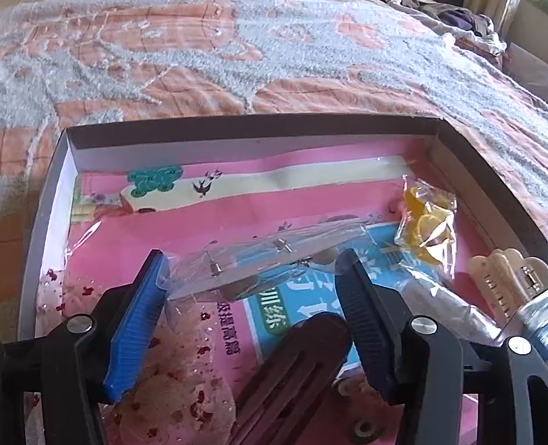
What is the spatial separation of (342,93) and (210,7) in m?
0.275

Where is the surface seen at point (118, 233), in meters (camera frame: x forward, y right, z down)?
(0.185, -0.088, 0.008)

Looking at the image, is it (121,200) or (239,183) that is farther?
(239,183)

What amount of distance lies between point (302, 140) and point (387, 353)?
19.1 centimetres

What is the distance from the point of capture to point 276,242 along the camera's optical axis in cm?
13.2

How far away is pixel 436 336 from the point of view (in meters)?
0.075

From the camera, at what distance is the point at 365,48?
0.446 m

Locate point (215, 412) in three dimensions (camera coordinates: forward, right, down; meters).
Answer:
(0.104, -0.018, 0.065)

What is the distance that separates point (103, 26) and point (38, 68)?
12.7 cm

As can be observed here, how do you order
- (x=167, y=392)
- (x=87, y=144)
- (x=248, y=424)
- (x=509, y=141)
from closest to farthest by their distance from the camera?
(x=167, y=392), (x=248, y=424), (x=87, y=144), (x=509, y=141)

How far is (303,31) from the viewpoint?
446 millimetres

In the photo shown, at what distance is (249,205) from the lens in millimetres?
217

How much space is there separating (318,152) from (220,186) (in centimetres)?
7.9

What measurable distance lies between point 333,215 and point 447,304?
9.3cm

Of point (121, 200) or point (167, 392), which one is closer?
point (167, 392)

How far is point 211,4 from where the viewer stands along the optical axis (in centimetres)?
44.8

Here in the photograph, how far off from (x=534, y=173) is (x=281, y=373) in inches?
13.95

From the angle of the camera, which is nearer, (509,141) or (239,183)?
(239,183)

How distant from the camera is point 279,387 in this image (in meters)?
0.138

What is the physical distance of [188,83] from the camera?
0.300 meters

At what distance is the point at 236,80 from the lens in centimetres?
31.7

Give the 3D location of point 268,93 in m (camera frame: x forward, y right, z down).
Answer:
(0.311, -0.004, -0.120)

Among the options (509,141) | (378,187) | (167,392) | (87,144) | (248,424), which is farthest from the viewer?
(509,141)
